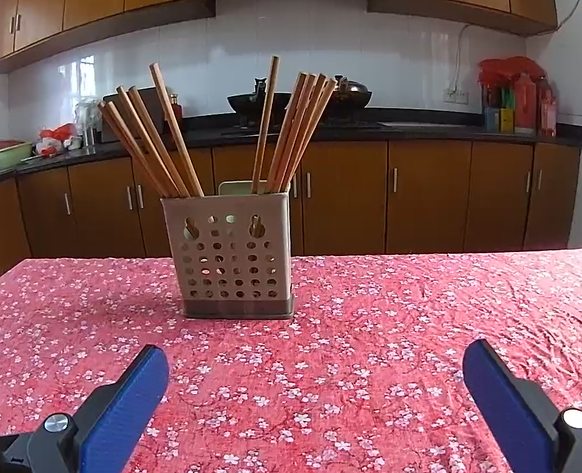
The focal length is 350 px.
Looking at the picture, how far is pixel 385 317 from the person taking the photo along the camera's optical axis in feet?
1.267

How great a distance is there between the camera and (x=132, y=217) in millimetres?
1561

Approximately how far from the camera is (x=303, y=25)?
1802mm

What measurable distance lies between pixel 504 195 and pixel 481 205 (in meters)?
0.150

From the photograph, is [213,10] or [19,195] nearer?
[19,195]

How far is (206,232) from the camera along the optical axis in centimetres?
36.2

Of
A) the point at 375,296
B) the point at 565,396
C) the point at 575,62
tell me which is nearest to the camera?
the point at 565,396

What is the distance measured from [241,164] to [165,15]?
104.8cm

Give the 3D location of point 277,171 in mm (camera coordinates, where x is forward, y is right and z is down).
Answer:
(330, -13, -61)

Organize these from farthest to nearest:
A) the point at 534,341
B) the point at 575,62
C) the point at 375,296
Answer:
1. the point at 575,62
2. the point at 375,296
3. the point at 534,341

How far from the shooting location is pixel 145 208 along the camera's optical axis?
154.6 cm

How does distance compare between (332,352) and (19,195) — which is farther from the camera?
(19,195)

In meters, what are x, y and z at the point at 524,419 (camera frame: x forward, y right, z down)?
(0.063, 0.055, 0.044)

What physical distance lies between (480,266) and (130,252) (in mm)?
1564

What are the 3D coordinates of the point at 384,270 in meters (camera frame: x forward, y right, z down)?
(0.501, 0.135, 0.049)

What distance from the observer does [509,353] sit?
0.293 m

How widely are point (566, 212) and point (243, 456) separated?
210.5 centimetres

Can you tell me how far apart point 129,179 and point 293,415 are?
1.506 metres

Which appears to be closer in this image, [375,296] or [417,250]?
[375,296]

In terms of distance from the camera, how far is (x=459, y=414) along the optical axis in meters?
0.235

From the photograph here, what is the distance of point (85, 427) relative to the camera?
66mm

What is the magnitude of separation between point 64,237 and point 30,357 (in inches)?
61.77

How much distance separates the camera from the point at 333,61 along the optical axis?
1.872 meters
